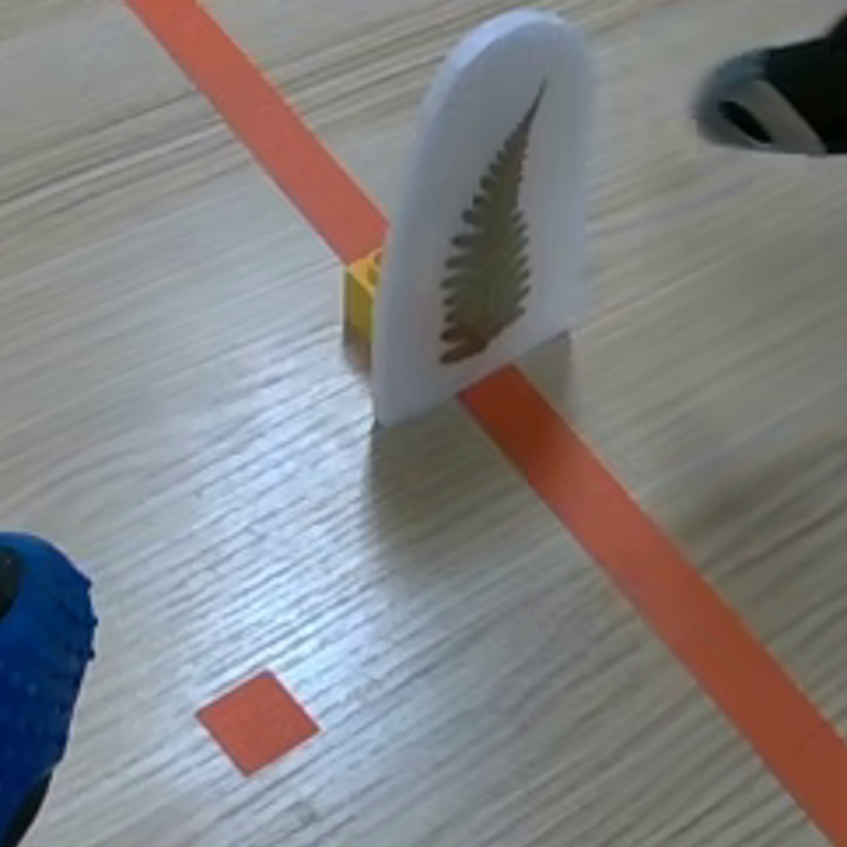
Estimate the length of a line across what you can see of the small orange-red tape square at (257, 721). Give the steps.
True size ≈ 1.9 cm
Edges: (222, 746), (293, 696)
Size in pixels = √((293 - 222)² + (746 - 696)²) = 87 px
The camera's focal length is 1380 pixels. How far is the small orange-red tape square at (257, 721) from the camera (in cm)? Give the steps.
Distance = focal length · true size / size in pixels = 1380 · 1.9 / 87 = 30.1 cm
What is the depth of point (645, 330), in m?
0.376
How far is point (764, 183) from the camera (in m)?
0.409
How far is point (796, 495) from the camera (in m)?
0.350
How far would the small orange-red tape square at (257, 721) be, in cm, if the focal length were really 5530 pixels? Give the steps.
Distance = focal length · true size / size in pixels = 5530 · 1.9 / 87 = 120.8 cm
